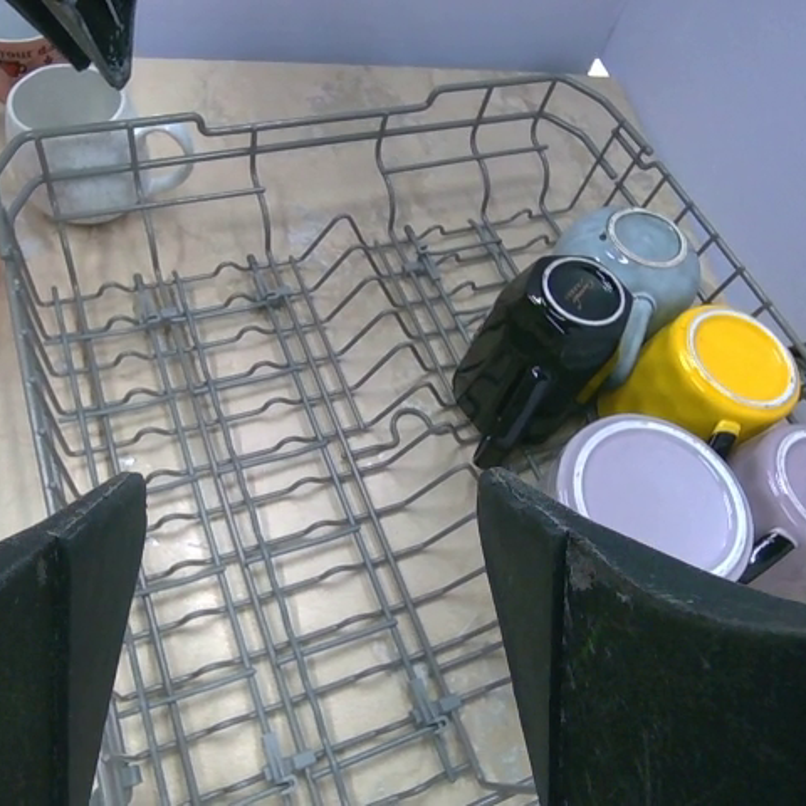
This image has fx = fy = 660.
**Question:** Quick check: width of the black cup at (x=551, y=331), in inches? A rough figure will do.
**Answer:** Roughly 3 inches.

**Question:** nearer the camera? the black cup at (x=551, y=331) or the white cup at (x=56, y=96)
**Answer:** The black cup.

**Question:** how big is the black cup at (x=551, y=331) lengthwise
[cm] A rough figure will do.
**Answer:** Roughly 12 centimetres.

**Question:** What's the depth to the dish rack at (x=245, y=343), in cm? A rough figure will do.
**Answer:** Roughly 46 centimetres.

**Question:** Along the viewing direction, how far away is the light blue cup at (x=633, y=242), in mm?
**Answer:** Roughly 419 millimetres.

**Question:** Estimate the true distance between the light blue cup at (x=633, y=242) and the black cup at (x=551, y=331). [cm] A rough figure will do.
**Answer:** Roughly 12 centimetres.

